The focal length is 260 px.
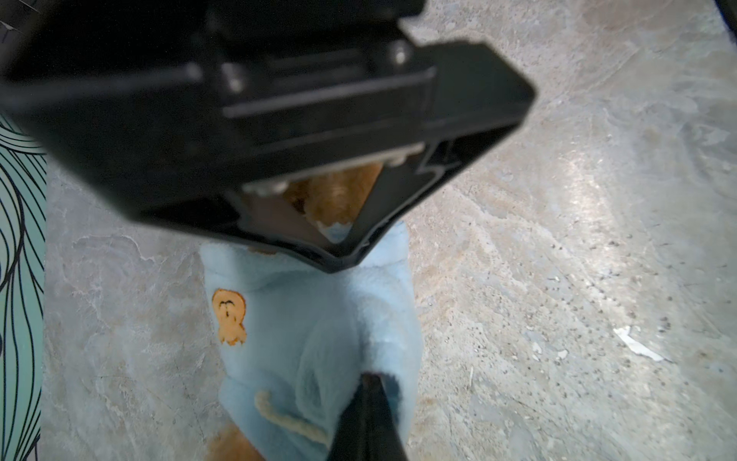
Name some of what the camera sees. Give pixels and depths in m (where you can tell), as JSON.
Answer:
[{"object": "white scrap", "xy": [638, 347], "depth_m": 0.142}, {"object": "garment", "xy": [303, 319]}]

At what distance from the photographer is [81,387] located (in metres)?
0.31

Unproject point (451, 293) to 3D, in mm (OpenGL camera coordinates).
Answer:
(61, -36, -177)

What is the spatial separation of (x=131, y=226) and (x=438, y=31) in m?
0.38

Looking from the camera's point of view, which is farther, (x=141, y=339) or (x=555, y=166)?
(x=141, y=339)

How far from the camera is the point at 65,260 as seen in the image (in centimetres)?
34.9

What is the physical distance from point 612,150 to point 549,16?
3.73 inches

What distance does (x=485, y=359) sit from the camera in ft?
0.55

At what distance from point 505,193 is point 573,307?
0.07 meters

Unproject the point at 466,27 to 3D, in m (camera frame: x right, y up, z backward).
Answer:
(0.077, 0.145, -0.191)

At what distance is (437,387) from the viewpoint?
0.573 feet

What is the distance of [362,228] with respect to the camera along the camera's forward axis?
0.08 meters

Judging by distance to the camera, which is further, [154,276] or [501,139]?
[154,276]

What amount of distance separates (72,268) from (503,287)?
506mm

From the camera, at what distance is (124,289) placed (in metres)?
0.30

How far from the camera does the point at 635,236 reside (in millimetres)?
147

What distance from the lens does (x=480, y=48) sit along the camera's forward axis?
1.96 inches
